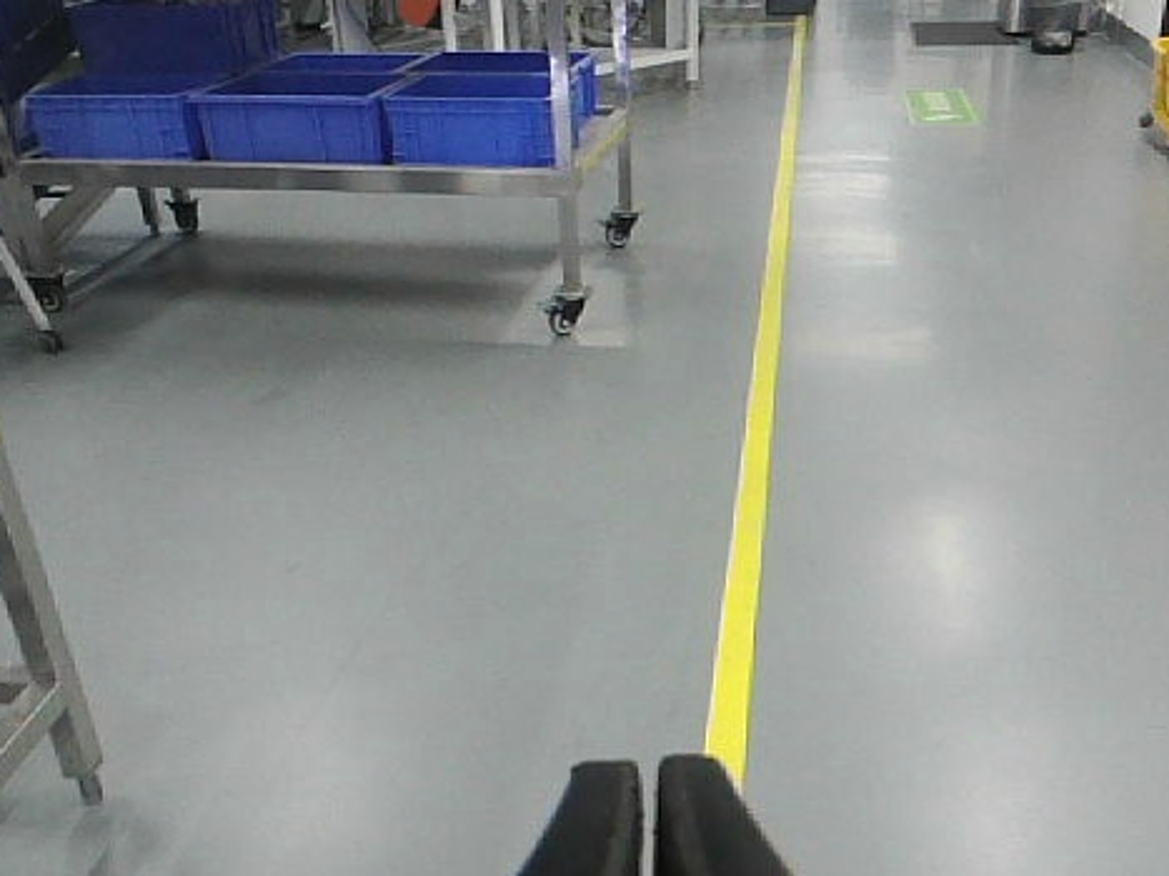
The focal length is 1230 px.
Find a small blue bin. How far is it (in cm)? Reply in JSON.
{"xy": [271, 116], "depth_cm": 296.2}
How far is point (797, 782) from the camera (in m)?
1.60
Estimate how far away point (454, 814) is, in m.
1.56
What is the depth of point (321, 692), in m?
1.79
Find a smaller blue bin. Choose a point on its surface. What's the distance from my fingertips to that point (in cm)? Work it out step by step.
Where the fingertips would meet: at (644, 850), depth ≈ 12.0 cm
Smaller blue bin: at (486, 118), depth ≈ 288.6 cm
Forward = object depth - fingertip depth = 288.6 - 12.0 = 276.6 cm
Right of the fingertips ≈ -36.4 cm
Down from the fingertips ≈ -101.6 cm
Straight-line distance = sqrt(forward^2 + right^2 + down^2) = sqrt(276.6^2 + (-36.4)^2 + (-101.6)^2) = 296.9 cm
